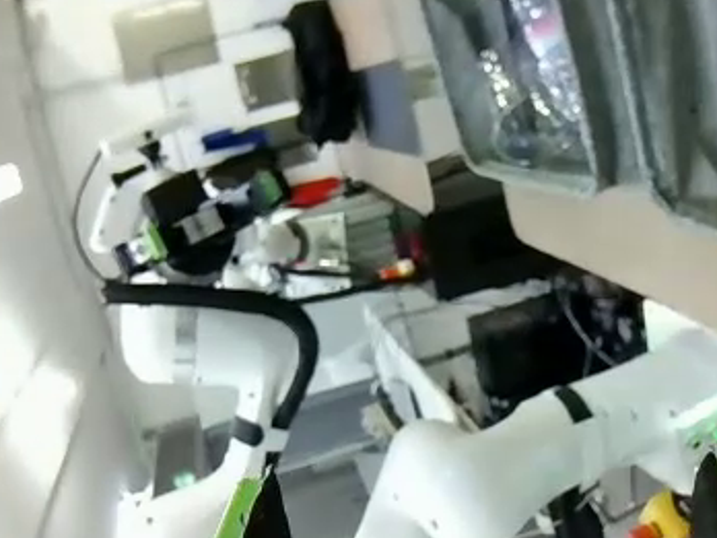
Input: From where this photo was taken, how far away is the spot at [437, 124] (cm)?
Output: ~179 cm
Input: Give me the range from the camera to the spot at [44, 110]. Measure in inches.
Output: ~171 in
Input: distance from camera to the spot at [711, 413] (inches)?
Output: ~30 in
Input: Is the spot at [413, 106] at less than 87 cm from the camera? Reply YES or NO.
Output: NO
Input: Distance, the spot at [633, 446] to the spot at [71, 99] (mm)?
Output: ~4324 mm
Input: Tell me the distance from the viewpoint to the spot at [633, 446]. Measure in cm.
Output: ~78 cm
